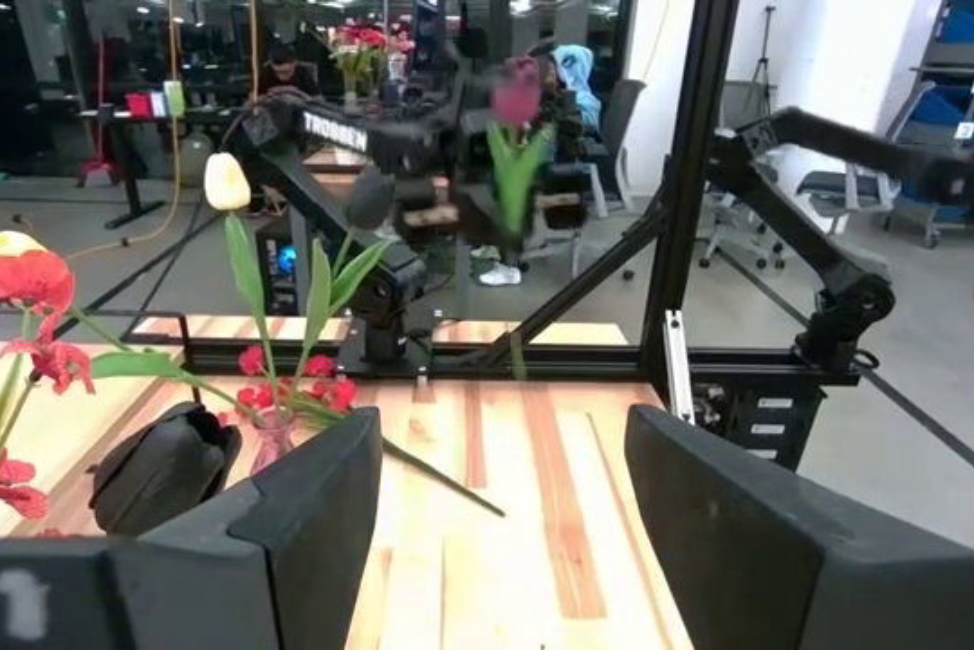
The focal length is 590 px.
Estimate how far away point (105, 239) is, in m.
3.807
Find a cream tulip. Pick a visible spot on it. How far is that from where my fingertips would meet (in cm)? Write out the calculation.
Where the fingertips would meet: pixel (510, 432), depth ≈ 11.0 cm
Cream tulip: pixel (226, 183), depth ≈ 47.1 cm
Ahead = object depth - fingertip depth = 47.1 - 11.0 = 36.1 cm
Right of the fingertips ≈ -19.6 cm
Down from the fingertips ≈ -13.8 cm
Straight-line distance = sqrt(ahead^2 + right^2 + down^2) = sqrt(36.1^2 + (-19.6)^2 + (-13.8)^2) = 43.3 cm
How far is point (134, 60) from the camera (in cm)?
433.1
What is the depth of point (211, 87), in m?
4.239
